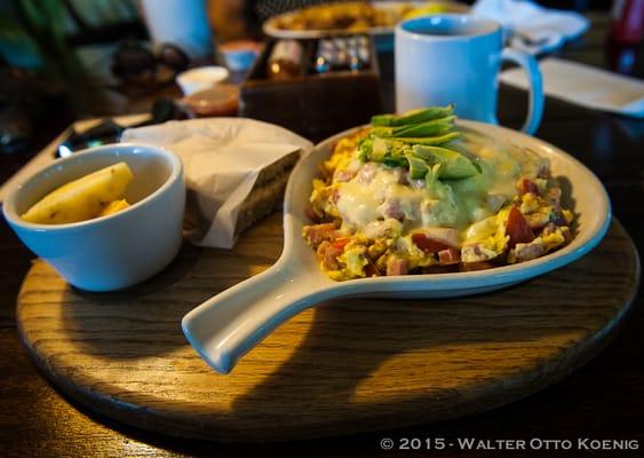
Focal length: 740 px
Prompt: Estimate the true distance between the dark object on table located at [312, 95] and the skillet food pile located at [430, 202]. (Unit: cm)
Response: Approx. 23.5 centimetres.

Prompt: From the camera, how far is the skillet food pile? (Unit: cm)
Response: Approx. 42.0 centimetres.

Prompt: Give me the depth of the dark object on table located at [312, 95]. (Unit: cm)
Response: Approx. 62.2 centimetres.

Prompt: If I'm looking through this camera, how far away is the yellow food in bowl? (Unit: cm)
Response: Approx. 44.3 centimetres.

